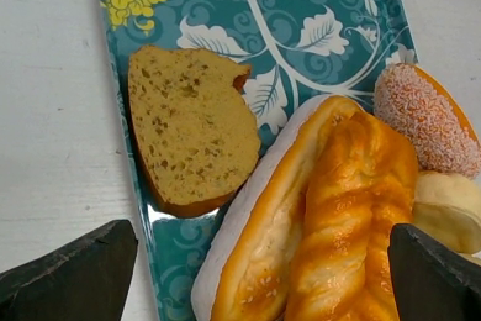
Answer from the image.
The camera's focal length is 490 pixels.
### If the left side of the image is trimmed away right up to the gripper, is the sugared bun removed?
no

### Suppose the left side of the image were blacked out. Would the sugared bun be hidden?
no

